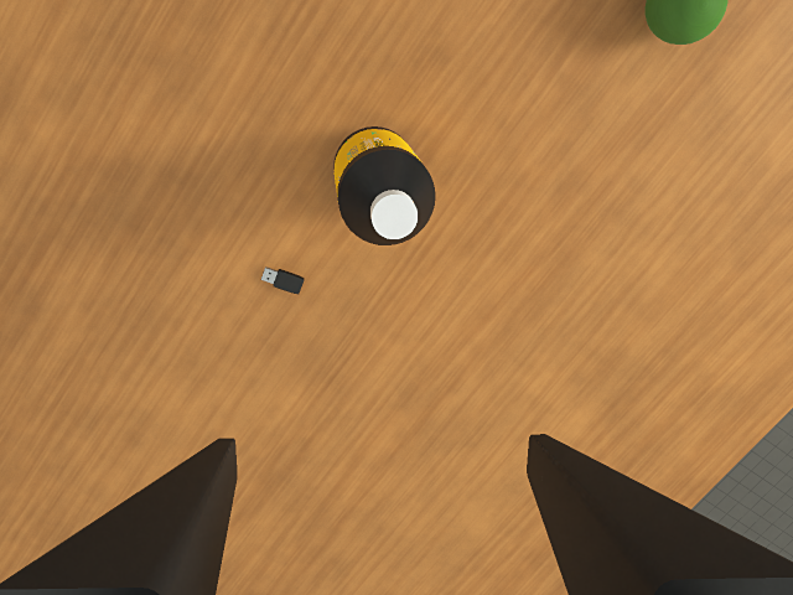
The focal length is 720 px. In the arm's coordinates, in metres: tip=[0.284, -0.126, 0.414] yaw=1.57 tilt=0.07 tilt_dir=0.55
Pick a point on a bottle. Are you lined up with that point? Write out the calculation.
Bottle: pixel (382, 186)
Spot straight below the gripper: (332, 149)
Offset right in the image ≈ 0.029 m
Offset up in the image ≈ 0.000 m
Image right, in the arm's axes = (cos(yaw), sin(yaw)) = (cos(1.57), sin(1.57)) = (0.001, 1.000)
Image up, in the arm's axes = (-sin(yaw), cos(yaw)) = (-1.000, 0.001)
Move = offset right × image right + offset up × image up = 0.029 × (0.001, 1.000) + 0.000 × (-1.000, 0.001) = (0.000, 0.029) m
Target = tip + move = (0.284, -0.126) + (0.000, 0.029) = (0.284, -0.097) m
Length of the move = √(0.000² + 0.029²) = 0.029 m
Lined up (within 0.02 m)? 0.029 ≥ 0.02, so no
